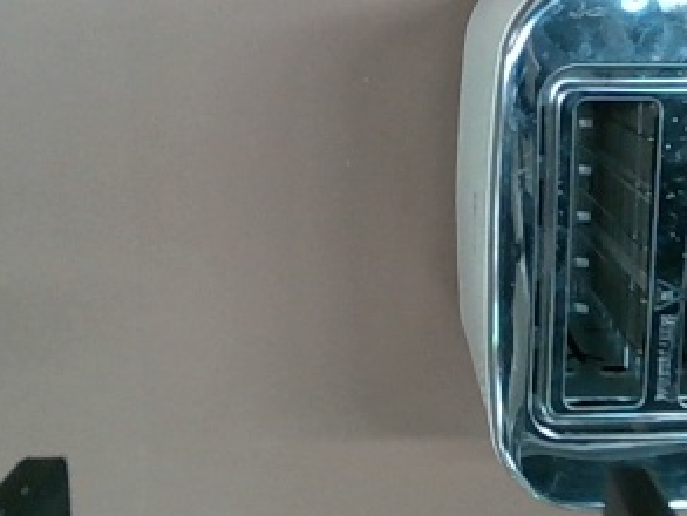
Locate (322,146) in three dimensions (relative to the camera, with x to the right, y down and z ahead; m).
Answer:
(-0.013, -0.069, 0.556)

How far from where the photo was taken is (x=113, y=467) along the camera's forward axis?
62.3 cm

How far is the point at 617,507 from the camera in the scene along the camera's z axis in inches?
5.72

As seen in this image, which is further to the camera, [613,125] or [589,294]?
[589,294]

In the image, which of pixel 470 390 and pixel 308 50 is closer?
pixel 308 50

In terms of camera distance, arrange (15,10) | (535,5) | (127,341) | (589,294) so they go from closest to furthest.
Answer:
(535,5) → (589,294) → (15,10) → (127,341)

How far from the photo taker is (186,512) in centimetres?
63.2

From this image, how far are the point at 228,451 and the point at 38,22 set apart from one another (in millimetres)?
297

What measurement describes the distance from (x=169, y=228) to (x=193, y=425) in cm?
13.3

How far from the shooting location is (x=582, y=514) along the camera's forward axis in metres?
0.627

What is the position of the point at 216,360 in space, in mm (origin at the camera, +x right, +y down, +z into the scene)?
(-80, 64, 599)

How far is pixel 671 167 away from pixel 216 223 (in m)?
0.295

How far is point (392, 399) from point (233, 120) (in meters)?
0.208

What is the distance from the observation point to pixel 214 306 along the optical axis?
0.588m

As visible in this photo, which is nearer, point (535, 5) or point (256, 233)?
point (535, 5)

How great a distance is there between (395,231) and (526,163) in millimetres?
200

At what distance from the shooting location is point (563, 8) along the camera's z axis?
35.5 centimetres

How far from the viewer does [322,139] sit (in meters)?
0.554

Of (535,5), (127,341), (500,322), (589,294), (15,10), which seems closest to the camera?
(535,5)

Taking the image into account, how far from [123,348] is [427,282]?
19.9cm

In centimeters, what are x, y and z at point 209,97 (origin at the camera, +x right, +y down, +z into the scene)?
(-8.1, -9.8, 54.9)

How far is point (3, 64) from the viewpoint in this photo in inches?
21.50

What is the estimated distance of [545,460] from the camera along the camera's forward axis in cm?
41.8
